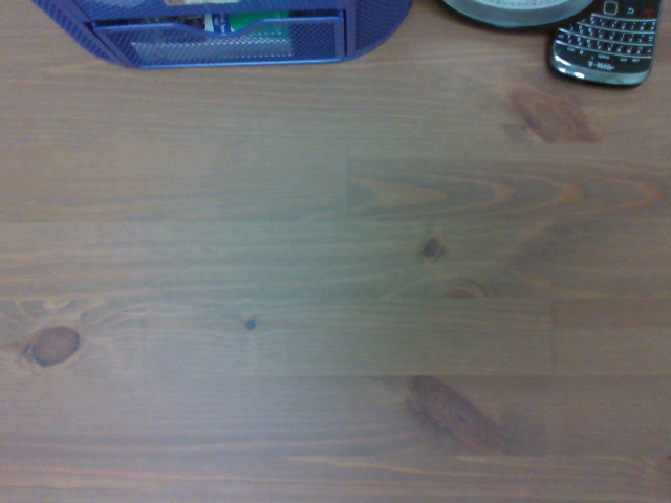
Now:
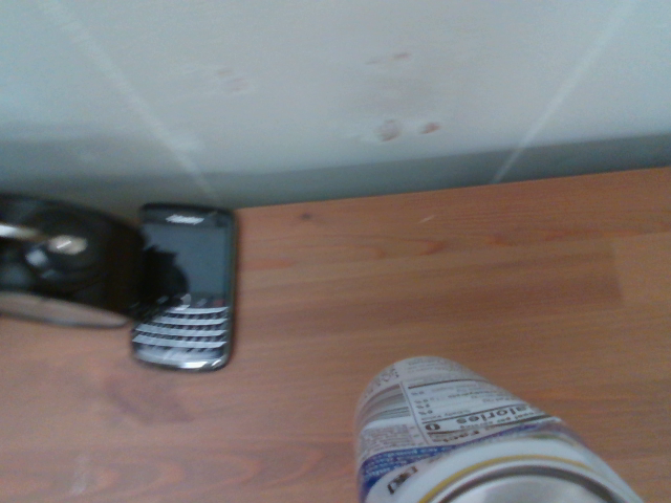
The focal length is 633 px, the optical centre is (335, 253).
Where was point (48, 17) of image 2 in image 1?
out of view
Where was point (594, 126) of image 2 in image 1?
out of view
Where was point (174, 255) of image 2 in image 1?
out of view
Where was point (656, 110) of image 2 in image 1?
out of view
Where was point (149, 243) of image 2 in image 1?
out of view
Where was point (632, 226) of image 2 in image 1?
out of view
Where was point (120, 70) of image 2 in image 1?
out of view
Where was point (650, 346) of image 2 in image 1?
out of view
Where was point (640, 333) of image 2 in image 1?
out of view
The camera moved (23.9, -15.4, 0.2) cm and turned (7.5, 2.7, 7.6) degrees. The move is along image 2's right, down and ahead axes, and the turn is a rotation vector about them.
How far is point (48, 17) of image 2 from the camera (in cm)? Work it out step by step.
Match in image 1: out of view, so can't triangulate
Depth ≈ 29.9 cm
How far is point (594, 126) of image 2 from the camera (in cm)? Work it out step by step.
Match in image 1: out of view, so can't triangulate
Depth ≈ 45.0 cm
